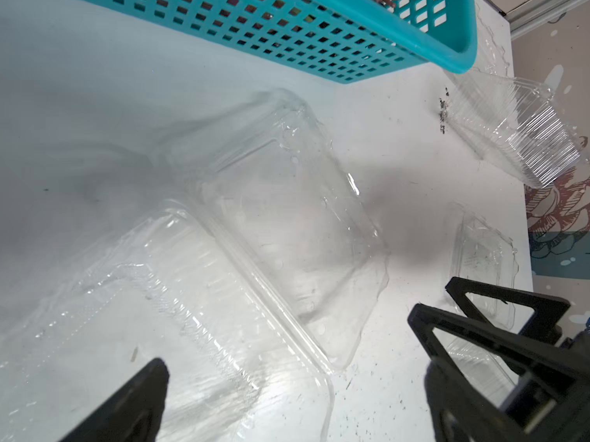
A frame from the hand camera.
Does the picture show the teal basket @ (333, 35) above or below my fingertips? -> above
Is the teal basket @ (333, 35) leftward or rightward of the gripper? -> right
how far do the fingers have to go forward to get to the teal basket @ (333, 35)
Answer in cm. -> 14.3 cm
